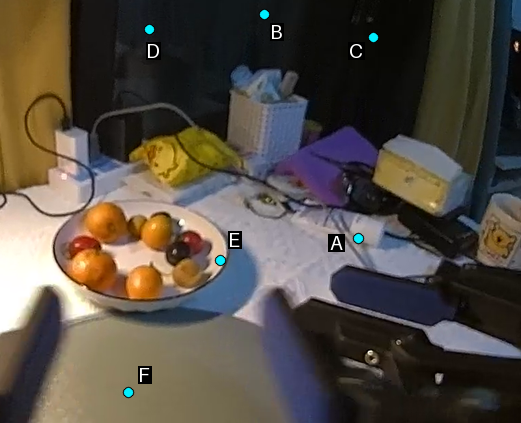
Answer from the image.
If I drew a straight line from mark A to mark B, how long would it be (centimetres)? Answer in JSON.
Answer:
{"value_cm": 60.9}
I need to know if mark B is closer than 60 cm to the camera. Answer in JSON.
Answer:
{"value": false}
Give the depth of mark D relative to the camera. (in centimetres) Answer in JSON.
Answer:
{"value_cm": 63.9}
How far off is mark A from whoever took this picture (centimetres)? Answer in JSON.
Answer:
{"value_cm": 52.2}
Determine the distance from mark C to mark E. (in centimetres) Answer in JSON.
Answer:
{"value_cm": 93.5}
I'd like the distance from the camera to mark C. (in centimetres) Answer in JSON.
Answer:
{"value_cm": 108.7}
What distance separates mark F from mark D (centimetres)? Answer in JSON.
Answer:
{"value_cm": 58.0}
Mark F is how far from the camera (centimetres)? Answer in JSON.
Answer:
{"value_cm": 27.9}
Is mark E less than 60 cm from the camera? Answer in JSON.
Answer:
{"value": true}
